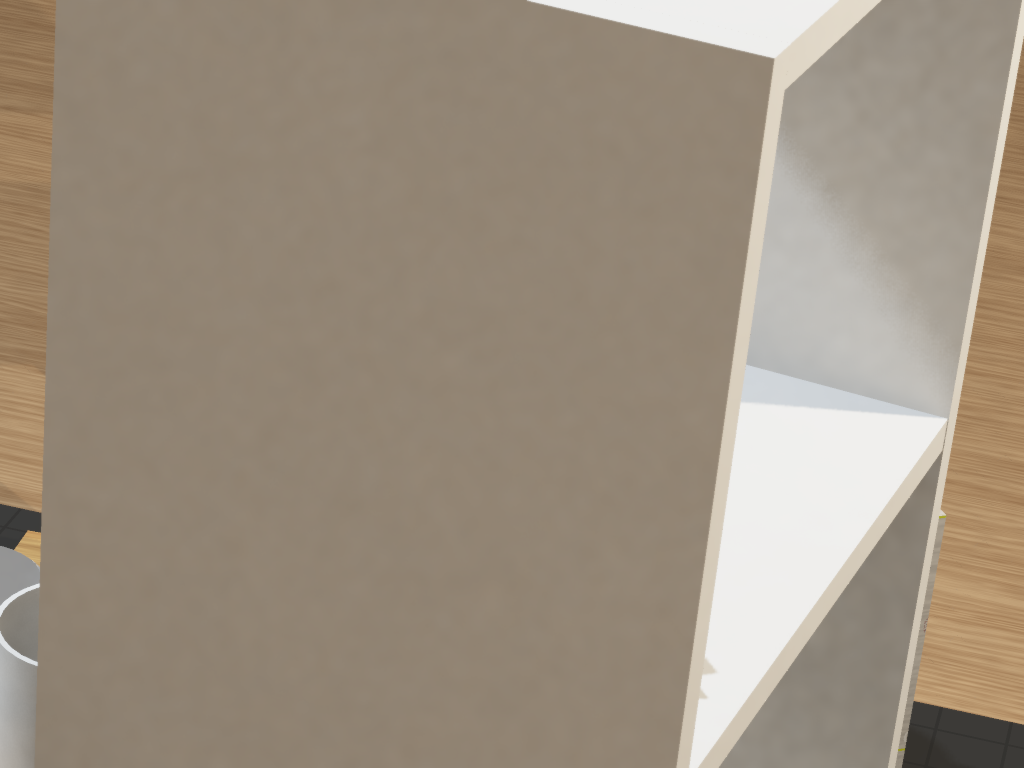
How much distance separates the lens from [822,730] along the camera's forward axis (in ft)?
4.86

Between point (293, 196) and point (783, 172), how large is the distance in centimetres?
37.3

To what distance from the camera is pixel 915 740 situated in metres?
1.71

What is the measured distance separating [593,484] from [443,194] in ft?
0.37

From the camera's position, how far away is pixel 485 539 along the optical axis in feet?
3.56

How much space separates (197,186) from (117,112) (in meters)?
0.04

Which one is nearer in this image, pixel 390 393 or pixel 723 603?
pixel 390 393

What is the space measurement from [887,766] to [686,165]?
1.819 ft

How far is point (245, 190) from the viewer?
1.07 m

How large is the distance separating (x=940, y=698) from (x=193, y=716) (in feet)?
7.41

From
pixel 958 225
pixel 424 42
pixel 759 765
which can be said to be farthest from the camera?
pixel 759 765

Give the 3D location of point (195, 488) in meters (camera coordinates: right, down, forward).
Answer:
(-0.115, 0.038, 1.127)

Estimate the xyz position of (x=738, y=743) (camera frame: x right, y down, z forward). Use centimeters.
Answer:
(11.0, 17.4, 150.5)

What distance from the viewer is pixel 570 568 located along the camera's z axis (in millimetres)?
1075

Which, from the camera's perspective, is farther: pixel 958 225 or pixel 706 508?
pixel 958 225

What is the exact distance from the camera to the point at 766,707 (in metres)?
1.49

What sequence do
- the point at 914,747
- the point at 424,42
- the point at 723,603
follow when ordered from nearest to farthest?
the point at 424,42 < the point at 723,603 < the point at 914,747

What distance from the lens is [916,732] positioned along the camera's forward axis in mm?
1719

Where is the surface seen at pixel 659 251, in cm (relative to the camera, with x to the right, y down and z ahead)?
(4.8, -4.3, 101.3)

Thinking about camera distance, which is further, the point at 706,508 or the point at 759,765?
the point at 759,765

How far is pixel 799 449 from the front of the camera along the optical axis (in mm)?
1352

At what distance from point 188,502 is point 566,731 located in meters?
0.16

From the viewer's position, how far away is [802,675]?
1.48 metres
